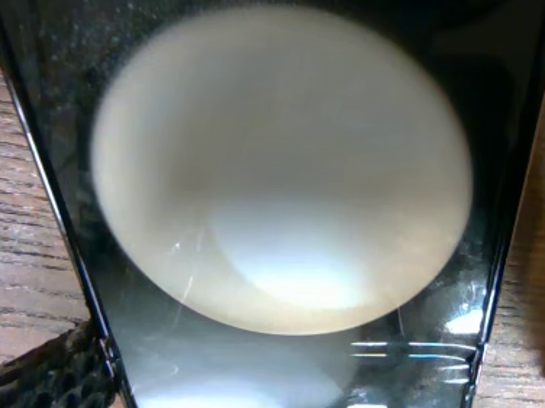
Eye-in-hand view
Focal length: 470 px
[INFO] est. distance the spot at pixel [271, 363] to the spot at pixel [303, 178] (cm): 4.4
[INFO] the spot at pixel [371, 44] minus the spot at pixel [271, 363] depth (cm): -3.4
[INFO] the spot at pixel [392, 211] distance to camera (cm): 7.7
